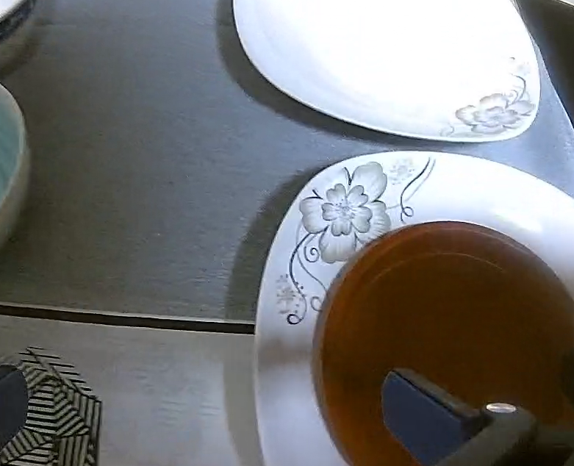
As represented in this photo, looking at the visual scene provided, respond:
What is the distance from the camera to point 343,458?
0.691 ft

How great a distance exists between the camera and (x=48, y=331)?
0.24 meters

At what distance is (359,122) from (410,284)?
9.4 cm

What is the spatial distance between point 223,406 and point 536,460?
0.555 ft

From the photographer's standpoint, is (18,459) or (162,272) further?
(162,272)

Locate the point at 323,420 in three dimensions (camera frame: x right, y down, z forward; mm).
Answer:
(16, 77, 216)

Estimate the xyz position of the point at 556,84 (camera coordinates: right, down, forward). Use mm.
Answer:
(205, -110, 367)

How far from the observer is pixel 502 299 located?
0.26 metres

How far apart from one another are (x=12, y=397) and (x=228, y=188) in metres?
0.18

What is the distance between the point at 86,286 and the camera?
0.825 ft

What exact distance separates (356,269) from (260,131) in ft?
0.34

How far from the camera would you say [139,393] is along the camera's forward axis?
23.3 centimetres

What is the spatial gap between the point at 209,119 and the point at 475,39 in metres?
0.19

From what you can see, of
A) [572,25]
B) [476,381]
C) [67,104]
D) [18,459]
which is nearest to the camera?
[18,459]

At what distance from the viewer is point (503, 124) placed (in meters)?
0.30

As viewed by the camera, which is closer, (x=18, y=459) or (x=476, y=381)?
(x=18, y=459)

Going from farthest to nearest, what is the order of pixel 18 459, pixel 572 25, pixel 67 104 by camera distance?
1. pixel 572 25
2. pixel 67 104
3. pixel 18 459

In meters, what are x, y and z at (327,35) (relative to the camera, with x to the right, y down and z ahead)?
(0.028, -0.123, 0.329)

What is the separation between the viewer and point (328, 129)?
308mm

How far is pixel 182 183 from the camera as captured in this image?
0.28 meters

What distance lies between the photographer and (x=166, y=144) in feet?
0.96

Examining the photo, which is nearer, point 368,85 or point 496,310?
point 496,310

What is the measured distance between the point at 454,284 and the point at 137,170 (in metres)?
0.17
